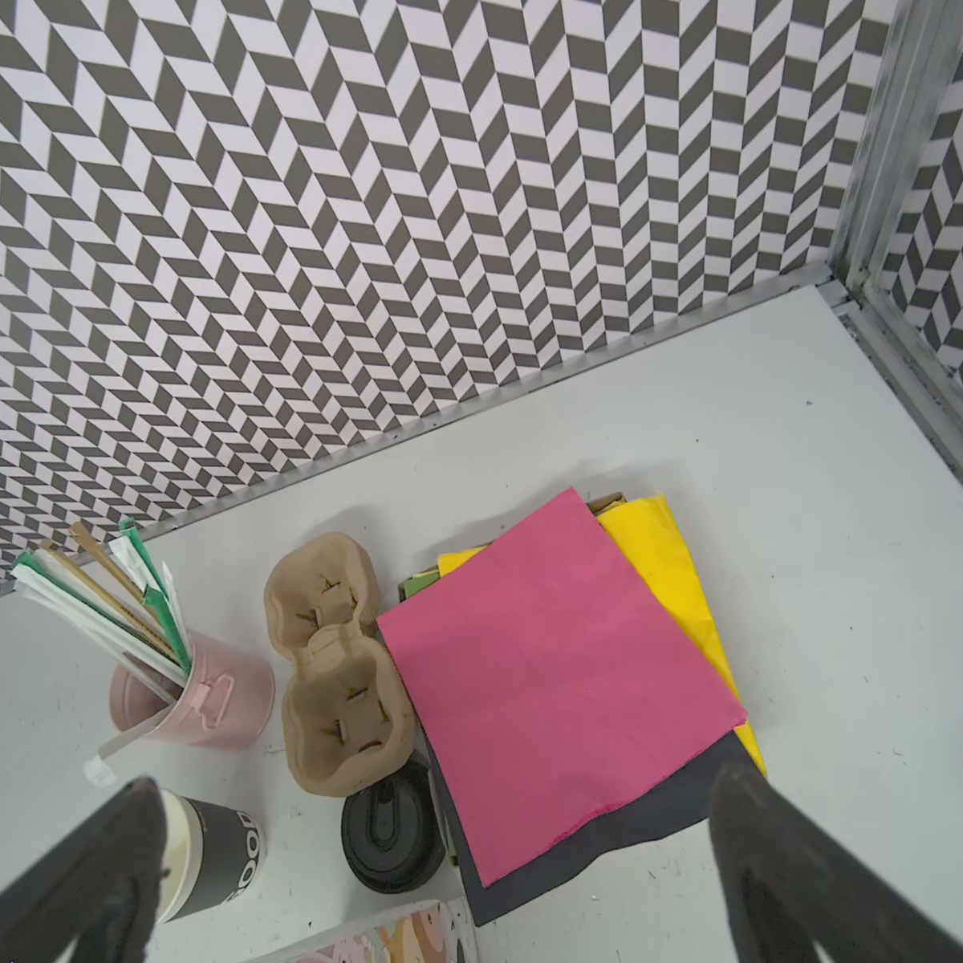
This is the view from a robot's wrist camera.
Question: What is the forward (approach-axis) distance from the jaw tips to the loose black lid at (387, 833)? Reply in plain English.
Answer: 20.0 cm from the fingertips.

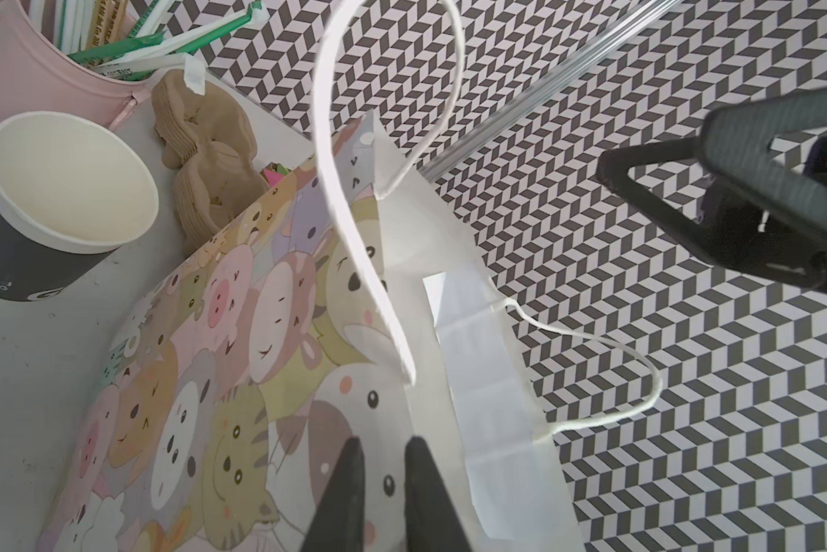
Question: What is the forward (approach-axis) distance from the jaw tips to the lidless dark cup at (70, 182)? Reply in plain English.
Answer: 19.6 cm from the fingertips.

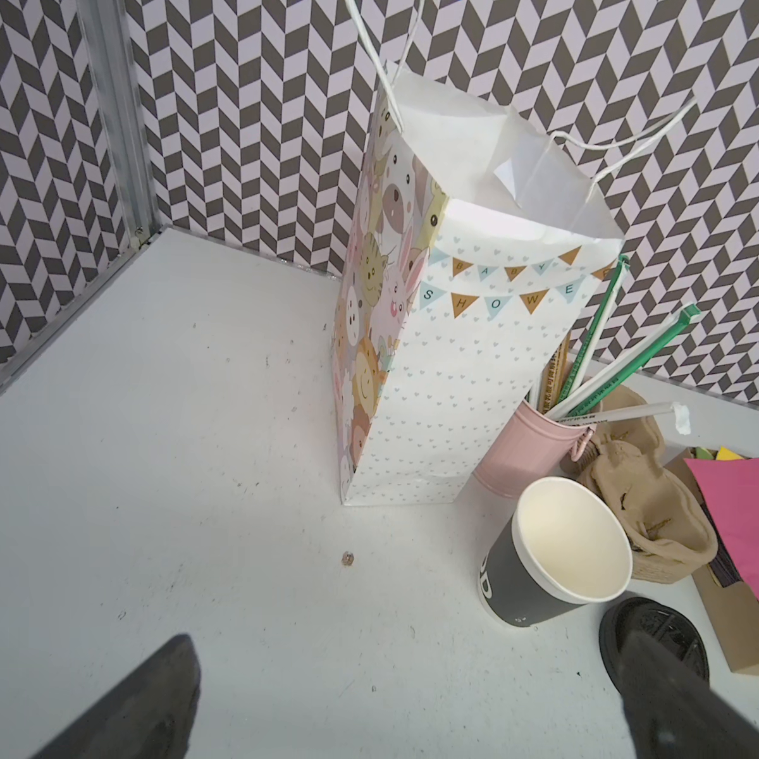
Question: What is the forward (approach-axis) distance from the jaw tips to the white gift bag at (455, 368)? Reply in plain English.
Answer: 20.6 cm from the fingertips.

